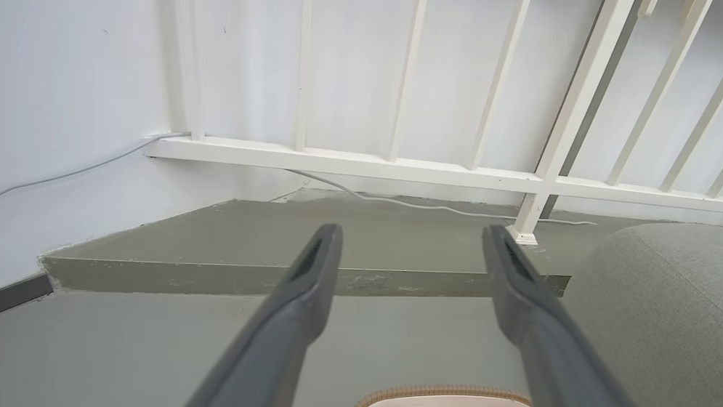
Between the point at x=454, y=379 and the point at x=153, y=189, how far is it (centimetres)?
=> Estimated: 67.7 centimetres.
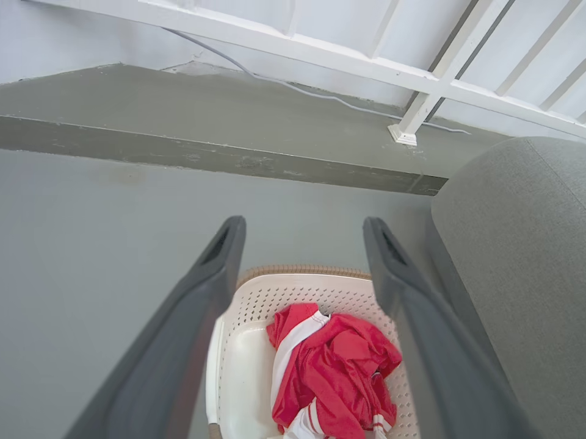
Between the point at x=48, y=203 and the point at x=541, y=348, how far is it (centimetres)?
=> Estimated: 76.5 centimetres.
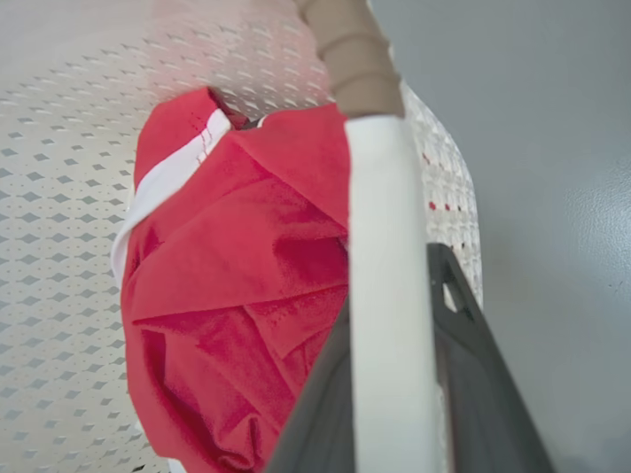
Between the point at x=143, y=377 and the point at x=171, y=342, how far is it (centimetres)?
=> Estimated: 2.5 centimetres.
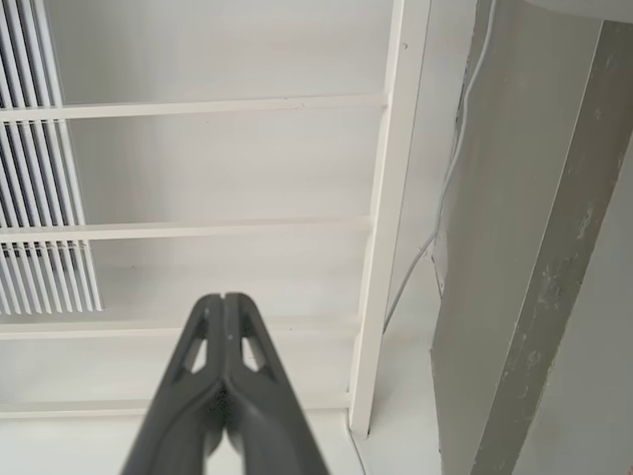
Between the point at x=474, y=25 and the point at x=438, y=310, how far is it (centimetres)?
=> Estimated: 55.5 centimetres.
